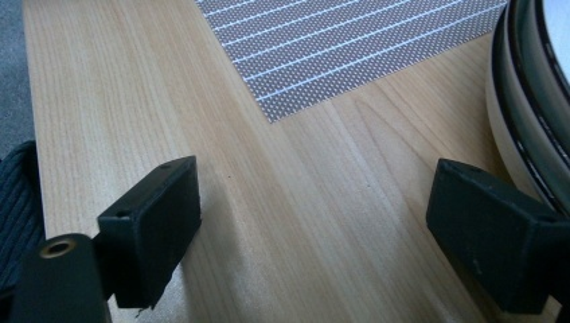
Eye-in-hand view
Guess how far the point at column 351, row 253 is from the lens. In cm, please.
9.5
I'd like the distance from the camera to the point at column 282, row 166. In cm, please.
11.0
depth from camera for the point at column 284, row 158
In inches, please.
4.4
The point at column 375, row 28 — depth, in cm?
14.6
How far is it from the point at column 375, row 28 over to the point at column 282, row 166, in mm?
90
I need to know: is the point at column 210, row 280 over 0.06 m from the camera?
Yes.
